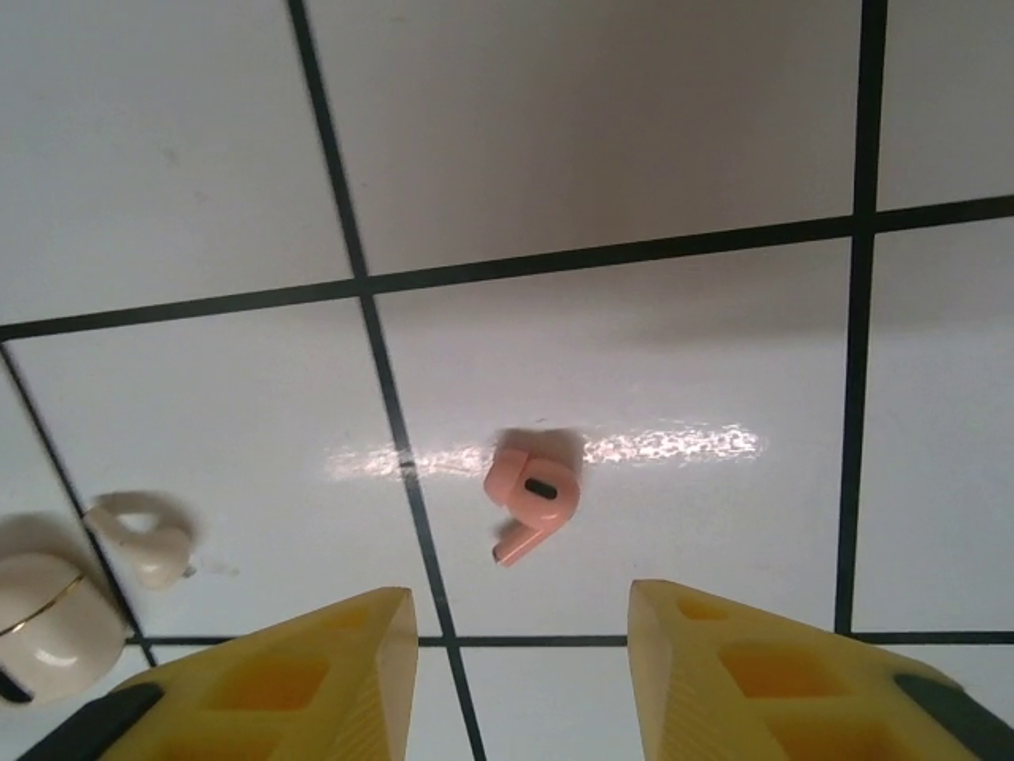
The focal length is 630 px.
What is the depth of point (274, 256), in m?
0.136
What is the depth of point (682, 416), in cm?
13.6
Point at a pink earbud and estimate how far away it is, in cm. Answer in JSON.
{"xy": [536, 490], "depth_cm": 13.6}
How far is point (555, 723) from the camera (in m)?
0.179
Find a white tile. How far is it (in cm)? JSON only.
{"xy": [529, 126], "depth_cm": 11.8}
